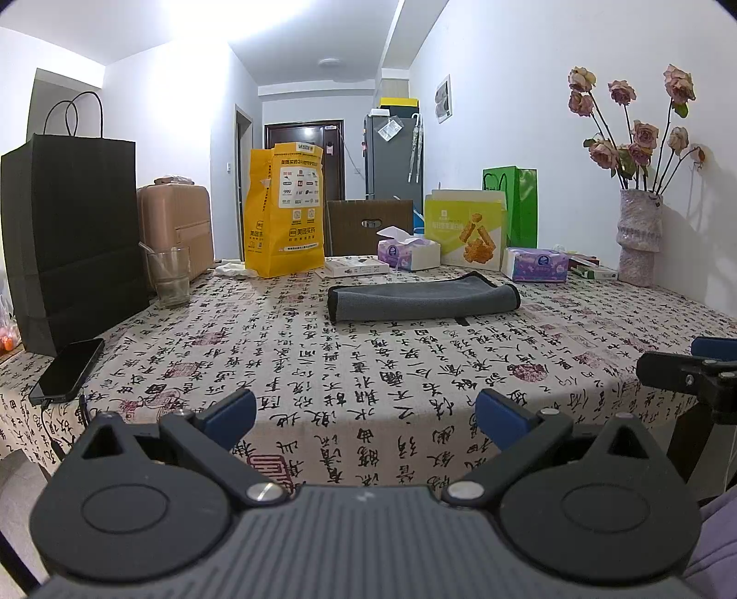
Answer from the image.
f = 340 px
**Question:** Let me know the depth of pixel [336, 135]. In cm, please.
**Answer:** 465.6

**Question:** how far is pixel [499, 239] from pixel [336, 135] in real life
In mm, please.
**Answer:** 4634

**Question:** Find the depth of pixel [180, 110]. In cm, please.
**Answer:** 239.1

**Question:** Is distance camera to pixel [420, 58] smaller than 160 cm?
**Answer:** nope

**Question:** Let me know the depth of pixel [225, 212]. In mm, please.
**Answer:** 3138

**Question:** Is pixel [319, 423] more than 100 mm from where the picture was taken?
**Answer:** yep

